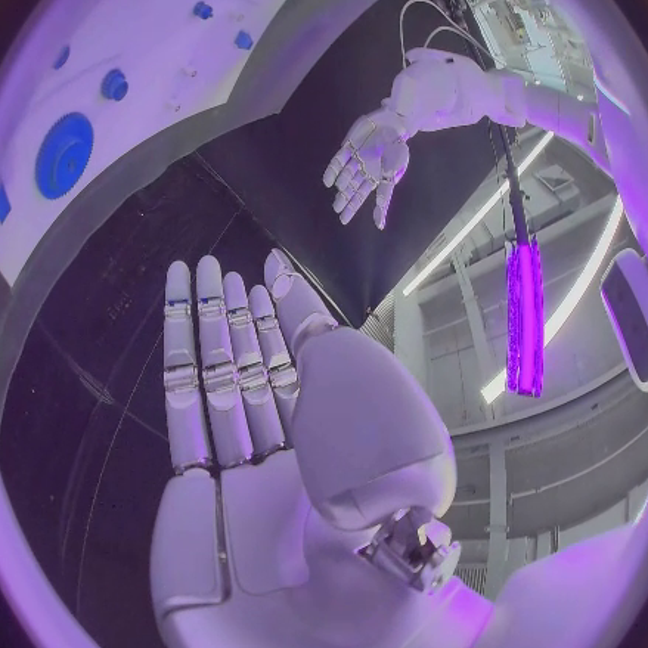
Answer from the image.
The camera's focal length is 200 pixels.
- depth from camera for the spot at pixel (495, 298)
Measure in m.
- approx. 2.231 m
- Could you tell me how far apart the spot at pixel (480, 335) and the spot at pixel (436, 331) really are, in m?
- approx. 0.821 m
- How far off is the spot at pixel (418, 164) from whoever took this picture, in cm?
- approx. 92.9 cm
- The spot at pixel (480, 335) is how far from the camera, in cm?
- approx. 196.5 cm
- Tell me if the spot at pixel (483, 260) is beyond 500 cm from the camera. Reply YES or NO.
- NO
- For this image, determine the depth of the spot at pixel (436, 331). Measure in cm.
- approx. 276.9 cm
